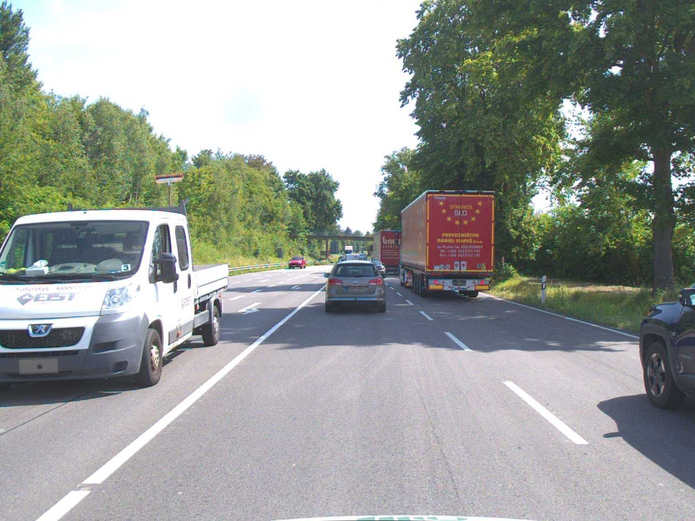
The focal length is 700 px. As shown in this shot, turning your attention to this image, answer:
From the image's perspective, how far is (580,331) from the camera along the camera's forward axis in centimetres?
1505

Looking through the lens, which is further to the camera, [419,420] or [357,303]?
[357,303]

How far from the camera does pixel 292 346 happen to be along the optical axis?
40.8ft

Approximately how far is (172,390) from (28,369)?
5.08 ft

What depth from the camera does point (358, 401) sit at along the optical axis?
24.9ft

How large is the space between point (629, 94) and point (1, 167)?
35044 millimetres

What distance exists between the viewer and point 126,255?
912 centimetres

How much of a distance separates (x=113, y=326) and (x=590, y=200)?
36023mm

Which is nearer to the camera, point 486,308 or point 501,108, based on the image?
point 486,308

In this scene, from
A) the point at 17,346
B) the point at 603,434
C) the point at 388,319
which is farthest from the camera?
the point at 388,319

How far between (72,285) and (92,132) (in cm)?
6156

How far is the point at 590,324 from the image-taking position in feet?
55.3

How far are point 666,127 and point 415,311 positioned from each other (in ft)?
28.8

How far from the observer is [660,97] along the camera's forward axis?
1733 cm

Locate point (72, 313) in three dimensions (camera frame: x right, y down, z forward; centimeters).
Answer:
(-305, 56, 790)

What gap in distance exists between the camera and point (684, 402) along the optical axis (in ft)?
22.5

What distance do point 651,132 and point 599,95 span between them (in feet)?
9.04

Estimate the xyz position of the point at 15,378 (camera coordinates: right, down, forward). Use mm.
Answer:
(-3603, 1221, 7778)

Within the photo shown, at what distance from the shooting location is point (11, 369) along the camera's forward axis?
7.41 meters

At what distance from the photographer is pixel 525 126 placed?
41.0 meters

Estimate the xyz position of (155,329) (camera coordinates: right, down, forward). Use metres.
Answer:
(-2.33, 0.80, 8.62)

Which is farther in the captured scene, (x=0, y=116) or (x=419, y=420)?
(x=0, y=116)

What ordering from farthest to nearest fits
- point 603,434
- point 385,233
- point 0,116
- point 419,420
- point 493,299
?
point 385,233 → point 0,116 → point 493,299 → point 419,420 → point 603,434
